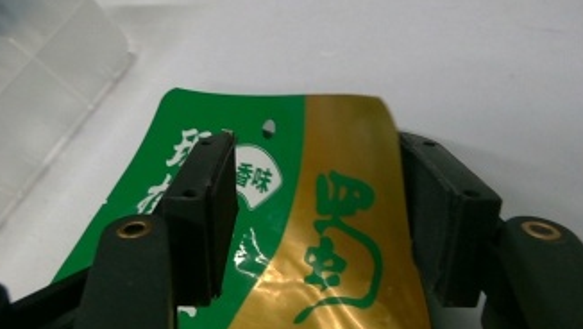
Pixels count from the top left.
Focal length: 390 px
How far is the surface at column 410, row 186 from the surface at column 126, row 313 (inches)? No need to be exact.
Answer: 3 inches
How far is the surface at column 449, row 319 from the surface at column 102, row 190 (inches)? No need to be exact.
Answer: 7 inches
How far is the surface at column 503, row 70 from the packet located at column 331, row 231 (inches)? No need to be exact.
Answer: 3 inches
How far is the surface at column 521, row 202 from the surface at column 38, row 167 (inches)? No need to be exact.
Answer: 11 inches
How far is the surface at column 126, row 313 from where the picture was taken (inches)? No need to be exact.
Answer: 2 inches
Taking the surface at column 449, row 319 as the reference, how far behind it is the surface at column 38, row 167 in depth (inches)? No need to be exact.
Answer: 6 inches
